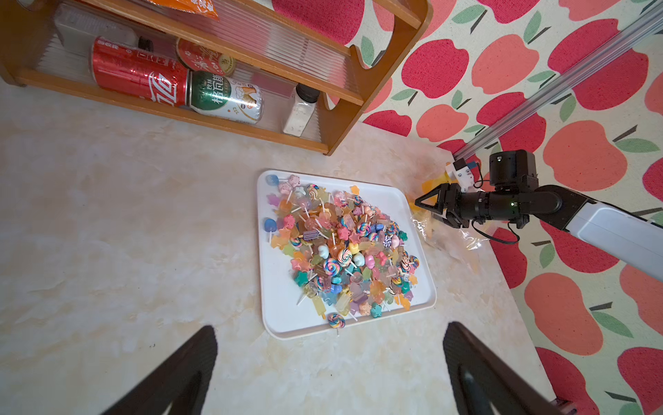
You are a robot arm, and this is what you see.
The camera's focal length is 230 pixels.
**Question:** Across and up/down, how far is the small shaker bottle at (305, 95) from where the TCP is pointing?
**Answer:** Correction is 3.9cm left and 6.1cm up.

**Question:** Would the hand remain short of the small shaker bottle at (305, 95) following a 30cm forward move along its axis?
**Answer:** Yep

**Question:** Give me the range from the camera to the white tray at (288, 322).
**Answer:** The camera is 34.9cm from the white tray at (288, 322).

**Question:** Where is the white tray at (288, 322) left-right relative to the gripper fingers, and how far?
**Answer:** My estimate is 5.8cm left.

